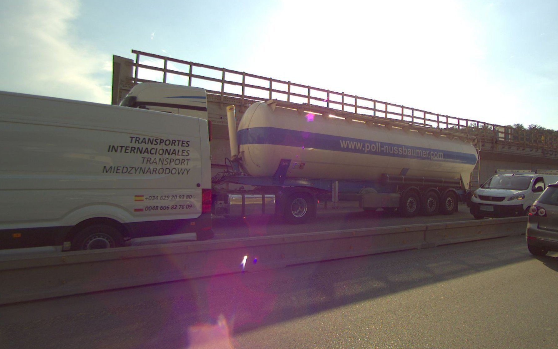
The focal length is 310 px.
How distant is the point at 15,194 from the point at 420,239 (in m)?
7.28

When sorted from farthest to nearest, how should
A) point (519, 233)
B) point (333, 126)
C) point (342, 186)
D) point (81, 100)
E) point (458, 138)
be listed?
point (458, 138), point (342, 186), point (333, 126), point (519, 233), point (81, 100)

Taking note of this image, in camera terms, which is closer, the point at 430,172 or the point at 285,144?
the point at 285,144

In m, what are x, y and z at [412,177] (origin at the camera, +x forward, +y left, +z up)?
(12.74, -5.59, -0.14)

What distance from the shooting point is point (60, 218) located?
14.7 feet

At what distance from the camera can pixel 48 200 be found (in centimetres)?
443

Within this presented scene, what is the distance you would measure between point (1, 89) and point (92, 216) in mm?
2023

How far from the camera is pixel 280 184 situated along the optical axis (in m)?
10.3

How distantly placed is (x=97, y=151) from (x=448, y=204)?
14.0 m

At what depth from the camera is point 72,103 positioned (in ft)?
15.3

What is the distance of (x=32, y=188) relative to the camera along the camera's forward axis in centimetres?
433

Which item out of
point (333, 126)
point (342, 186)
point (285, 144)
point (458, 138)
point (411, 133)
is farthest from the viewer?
point (458, 138)

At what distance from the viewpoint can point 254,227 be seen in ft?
28.6

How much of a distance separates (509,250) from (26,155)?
350 inches

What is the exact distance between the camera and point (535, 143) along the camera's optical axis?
1255 inches

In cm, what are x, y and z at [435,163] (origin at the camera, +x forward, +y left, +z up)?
(1333, -688, 46)

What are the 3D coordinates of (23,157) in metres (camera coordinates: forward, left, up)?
(4.32, 3.50, 0.22)

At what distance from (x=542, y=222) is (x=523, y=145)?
32.8 m

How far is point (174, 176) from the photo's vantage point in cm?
527

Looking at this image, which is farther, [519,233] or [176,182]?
[519,233]

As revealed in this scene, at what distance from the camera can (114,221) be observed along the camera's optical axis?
498 centimetres

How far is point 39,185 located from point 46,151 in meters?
0.47

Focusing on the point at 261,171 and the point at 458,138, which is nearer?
the point at 261,171
